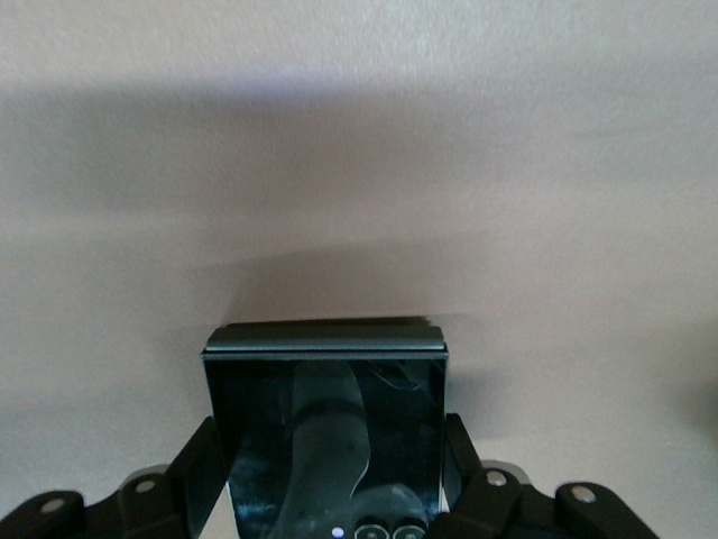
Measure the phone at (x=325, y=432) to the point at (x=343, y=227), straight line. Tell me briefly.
Looks like 6.3cm.
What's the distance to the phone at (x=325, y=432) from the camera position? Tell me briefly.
13.3cm, roughly.
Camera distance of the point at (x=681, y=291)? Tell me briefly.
14.1cm.
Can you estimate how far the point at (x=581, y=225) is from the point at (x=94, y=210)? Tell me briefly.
Approximately 14.2cm.
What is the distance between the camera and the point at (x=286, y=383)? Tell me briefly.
Roughly 12.8cm from the viewpoint.
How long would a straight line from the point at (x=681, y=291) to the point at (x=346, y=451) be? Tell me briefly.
Somewhere around 12.1cm.
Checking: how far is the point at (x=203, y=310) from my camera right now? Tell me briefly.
13.5cm or so.
